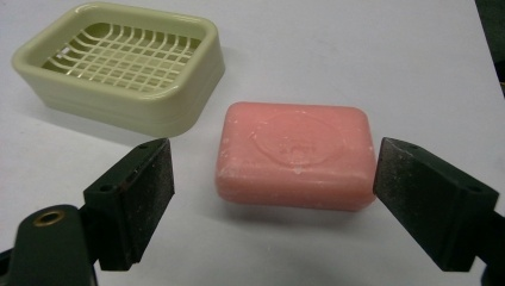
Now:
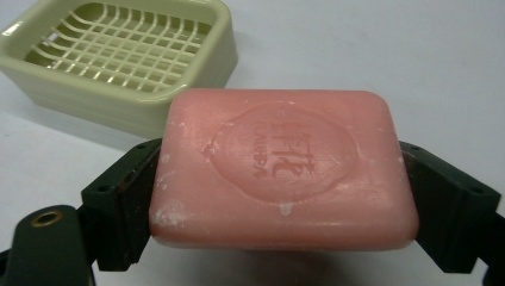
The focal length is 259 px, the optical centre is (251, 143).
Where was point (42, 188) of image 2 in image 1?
[51, 176]
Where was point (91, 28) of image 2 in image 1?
[98, 43]
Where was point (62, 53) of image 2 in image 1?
[73, 63]
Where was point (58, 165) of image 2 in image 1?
[66, 156]
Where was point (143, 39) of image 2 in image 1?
[143, 52]
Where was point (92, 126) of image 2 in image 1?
[96, 125]
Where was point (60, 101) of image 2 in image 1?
[70, 103]
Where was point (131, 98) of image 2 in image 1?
[133, 96]
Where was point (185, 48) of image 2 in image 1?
[179, 59]
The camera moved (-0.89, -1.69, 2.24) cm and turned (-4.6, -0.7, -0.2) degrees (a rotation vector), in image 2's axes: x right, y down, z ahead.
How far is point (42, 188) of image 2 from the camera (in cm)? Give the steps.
Same point in image 1: (51, 176)
Lens distortion: small
Without the rotation = (51, 176) rotated by (4.6, 0.7, 0.2) degrees = (57, 154)
Parallax in y = 154 - 188 = -34 px
Pixels from centre = 154 - 143 = 11 px
Depth = (focal length · move down - pixels from centre · move ahead) / parallax = (259 · (-1.69) - 11 · 2.24) / (-34) = (-437.71 - 24.64) / (-34) = -462.35 / (-34) = 13.6 cm
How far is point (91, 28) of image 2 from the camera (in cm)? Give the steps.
Same point in image 1: (98, 43)
Lens distortion: small
Without the rotation = (98, 43) rotated by (4.6, 0.7, 0.2) degrees = (97, 19)
Parallax in y = 19 - 28 = -9 px, too small to triangulate
Estimated depth ≈ 17.1 cm
